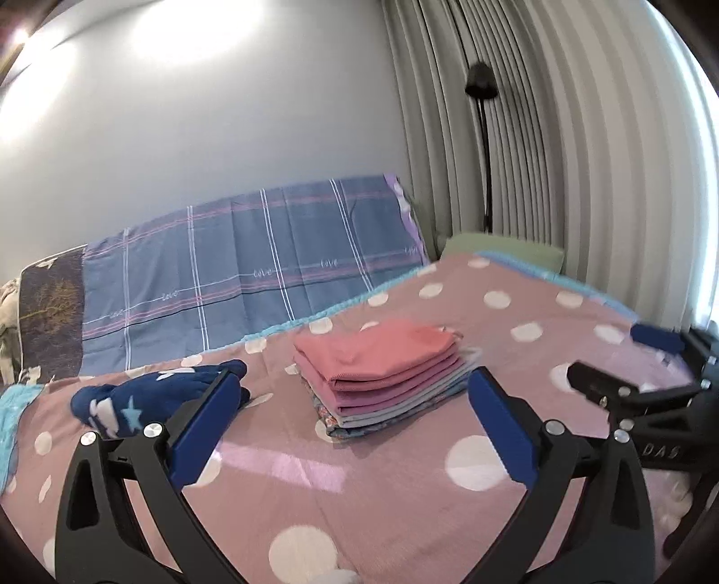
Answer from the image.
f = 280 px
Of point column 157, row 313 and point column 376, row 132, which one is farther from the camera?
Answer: Point column 376, row 132 is more distant.
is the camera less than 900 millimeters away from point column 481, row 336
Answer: Yes
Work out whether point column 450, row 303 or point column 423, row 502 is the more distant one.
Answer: It would be point column 450, row 303.
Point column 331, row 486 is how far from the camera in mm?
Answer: I'd say 241 millimeters.
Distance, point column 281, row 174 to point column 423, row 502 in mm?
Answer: 1259 millimeters
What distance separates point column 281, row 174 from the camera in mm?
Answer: Maybe 1143 millimeters.
